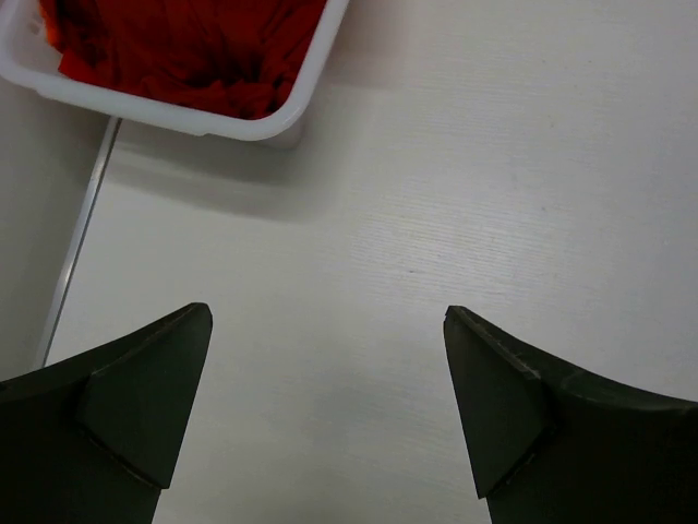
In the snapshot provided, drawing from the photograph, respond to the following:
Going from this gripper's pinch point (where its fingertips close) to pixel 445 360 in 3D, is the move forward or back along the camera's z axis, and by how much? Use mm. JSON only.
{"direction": "forward", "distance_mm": 179}

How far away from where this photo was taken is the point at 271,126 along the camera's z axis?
27.1 cm

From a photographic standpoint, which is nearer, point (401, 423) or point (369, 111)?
point (401, 423)

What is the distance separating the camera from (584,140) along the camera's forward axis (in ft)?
1.127

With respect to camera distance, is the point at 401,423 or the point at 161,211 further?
the point at 161,211

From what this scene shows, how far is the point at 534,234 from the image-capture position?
33.6cm

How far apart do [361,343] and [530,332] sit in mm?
129

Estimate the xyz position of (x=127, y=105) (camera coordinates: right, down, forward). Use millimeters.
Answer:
(-149, -112, 296)

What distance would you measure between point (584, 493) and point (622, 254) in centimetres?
31.3

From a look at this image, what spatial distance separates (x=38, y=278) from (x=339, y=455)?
1.023 feet

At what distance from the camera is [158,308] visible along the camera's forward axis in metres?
0.373

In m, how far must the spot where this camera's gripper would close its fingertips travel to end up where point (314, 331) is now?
0.203

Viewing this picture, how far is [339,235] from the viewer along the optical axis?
0.360 meters

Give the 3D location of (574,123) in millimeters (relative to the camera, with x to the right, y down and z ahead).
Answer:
(191, -116, 348)

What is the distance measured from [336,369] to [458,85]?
26.3cm

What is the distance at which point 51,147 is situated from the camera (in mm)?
385

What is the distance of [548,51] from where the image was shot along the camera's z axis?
365mm

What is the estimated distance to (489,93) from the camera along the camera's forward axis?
1.197 ft

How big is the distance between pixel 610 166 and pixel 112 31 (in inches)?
15.21

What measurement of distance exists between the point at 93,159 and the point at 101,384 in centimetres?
41.6

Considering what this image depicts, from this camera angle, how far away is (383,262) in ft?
1.149

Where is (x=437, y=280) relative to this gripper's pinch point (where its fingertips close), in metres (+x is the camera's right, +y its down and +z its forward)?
(0.083, -0.006, 0.192)

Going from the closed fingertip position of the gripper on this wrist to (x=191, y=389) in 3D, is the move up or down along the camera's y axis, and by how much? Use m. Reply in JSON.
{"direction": "down", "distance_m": 0.022}

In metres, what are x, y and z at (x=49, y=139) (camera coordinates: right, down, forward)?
(-0.262, -0.114, 0.382)
